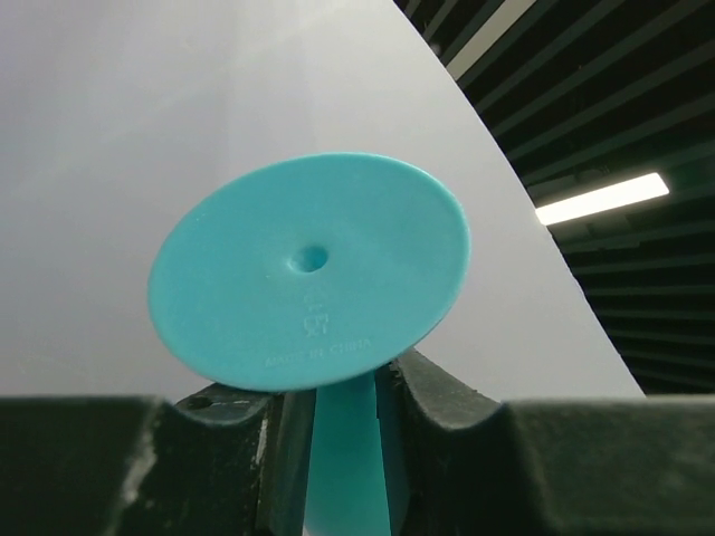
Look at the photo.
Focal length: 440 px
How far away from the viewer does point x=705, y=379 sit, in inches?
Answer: roughly 93.4 inches
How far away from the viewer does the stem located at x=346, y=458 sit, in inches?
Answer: roughly 4.5 inches
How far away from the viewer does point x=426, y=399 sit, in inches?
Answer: roughly 3.1 inches
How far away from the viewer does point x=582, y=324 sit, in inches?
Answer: roughly 25.8 inches
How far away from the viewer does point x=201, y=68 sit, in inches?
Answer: roughly 21.7 inches
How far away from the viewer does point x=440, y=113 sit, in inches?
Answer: roughly 24.4 inches
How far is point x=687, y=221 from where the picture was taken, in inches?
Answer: roughly 73.9 inches
